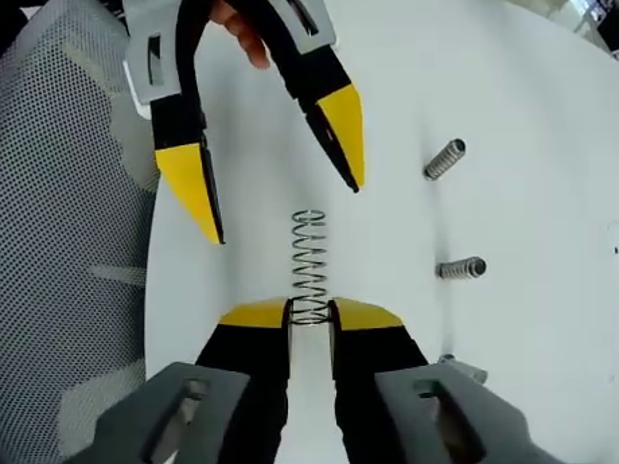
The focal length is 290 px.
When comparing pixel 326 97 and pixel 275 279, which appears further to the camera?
pixel 275 279

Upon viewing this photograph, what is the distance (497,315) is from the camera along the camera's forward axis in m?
0.216

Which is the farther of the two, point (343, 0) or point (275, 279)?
point (343, 0)

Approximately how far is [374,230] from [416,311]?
76 millimetres

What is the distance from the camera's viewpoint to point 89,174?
184 mm

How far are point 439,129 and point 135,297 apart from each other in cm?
34.7

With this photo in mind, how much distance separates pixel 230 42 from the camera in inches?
10.90

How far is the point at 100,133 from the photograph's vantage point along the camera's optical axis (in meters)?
0.187

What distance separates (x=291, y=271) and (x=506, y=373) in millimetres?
231

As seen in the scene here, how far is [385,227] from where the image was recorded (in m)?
0.232

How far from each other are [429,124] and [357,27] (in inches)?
6.38

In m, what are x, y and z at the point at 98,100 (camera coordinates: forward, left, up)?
(0.177, 0.182, 0.106)

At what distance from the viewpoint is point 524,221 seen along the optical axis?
23.9 centimetres

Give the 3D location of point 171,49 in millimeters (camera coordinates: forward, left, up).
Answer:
(93, 59, 76)

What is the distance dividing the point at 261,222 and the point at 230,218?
0.026 meters

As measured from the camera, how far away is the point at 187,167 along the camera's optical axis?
107 mm

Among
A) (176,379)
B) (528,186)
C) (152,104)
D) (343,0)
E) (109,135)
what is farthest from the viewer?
(343,0)

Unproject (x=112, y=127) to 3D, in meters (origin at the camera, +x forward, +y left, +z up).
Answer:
(0.199, 0.177, 0.087)

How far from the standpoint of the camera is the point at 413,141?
25.3 cm

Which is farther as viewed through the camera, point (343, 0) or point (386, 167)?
point (343, 0)

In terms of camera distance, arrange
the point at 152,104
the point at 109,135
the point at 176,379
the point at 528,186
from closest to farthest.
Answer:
1. the point at 176,379
2. the point at 152,104
3. the point at 109,135
4. the point at 528,186

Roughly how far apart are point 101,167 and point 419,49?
375 millimetres

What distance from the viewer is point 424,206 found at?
0.781ft
